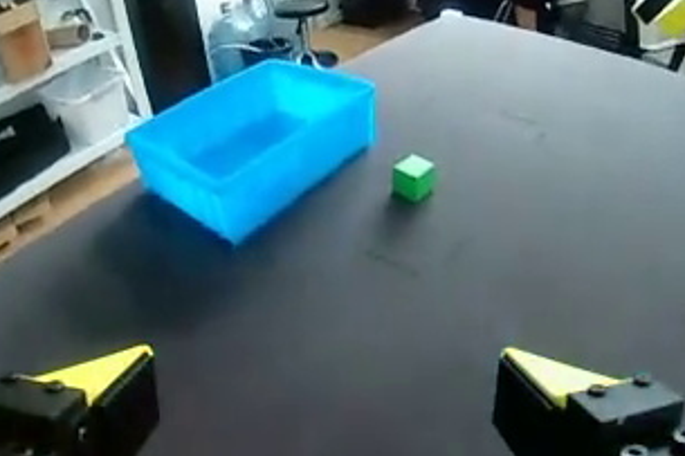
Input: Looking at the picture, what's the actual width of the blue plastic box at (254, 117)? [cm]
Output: Looks like 24 cm.
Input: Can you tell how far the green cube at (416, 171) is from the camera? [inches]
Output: 17 in.
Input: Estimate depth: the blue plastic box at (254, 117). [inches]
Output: I'd estimate 23 in.
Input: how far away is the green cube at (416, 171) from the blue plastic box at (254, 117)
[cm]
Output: Straight line: 24 cm.
